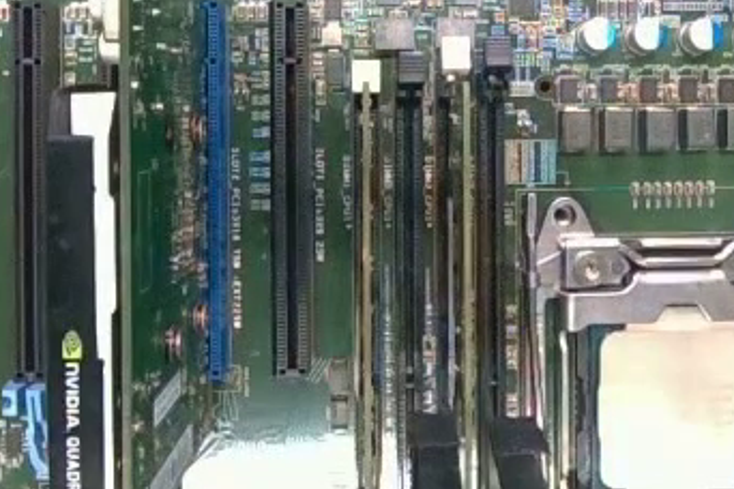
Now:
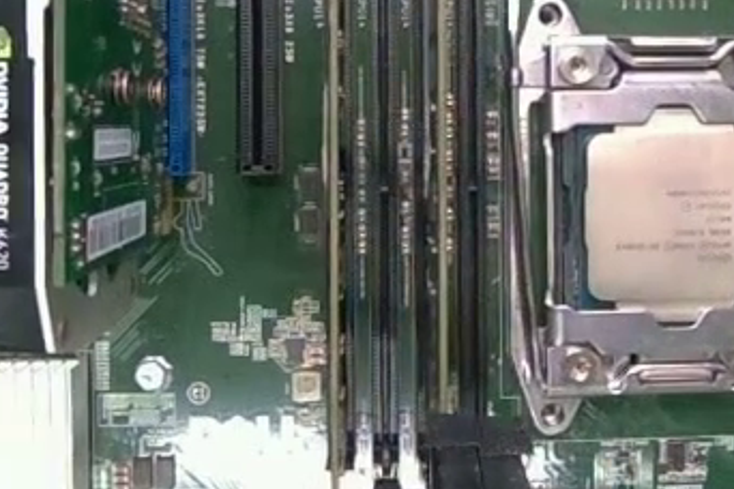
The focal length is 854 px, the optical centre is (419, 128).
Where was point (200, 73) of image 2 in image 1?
[236, 273]
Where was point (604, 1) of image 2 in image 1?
[615, 200]
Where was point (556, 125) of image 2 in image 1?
[571, 325]
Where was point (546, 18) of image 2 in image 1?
[561, 217]
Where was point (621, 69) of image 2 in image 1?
[632, 269]
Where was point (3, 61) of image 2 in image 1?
[75, 361]
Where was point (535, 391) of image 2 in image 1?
out of view
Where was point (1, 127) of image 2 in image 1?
[73, 422]
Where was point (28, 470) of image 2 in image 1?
out of view
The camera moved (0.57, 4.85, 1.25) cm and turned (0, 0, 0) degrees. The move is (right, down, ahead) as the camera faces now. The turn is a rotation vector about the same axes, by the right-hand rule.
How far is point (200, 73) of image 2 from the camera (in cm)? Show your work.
In image 1: (236, 273)
Lens distortion: small
With the camera's turn undone = (236, 273) rotated by (0, 0, 0) degrees = (236, 273)
Parallax in y = 273 - 73 = 200 px
Pixels from centre = 273 - 128 = 145 px
Depth = (focal length · move down - pixels from centre · move ahead) / parallax = (854 · 4.85 - 145 · 1.25) / 200 = (4141.9 - 181.25) / 200 = 3960.65 / 200 = 19.8 cm
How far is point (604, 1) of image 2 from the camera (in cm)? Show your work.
In image 1: (615, 200)
Lens distortion: small
With the camera's turn undone = (615, 200) rotated by (0, 0, 0) degrees = (615, 200)
Parallax in y = 200 - 1 = 199 px
Pixels from centre = 200 - 128 = 72 px
Depth = (focal length · move down - pixels from centre · move ahead) / parallax = (854 · 4.85 - 72 · 1.25) / 199 = (4141.9 - 90) / 199 = 4051.9 / 199 = 20.4 cm
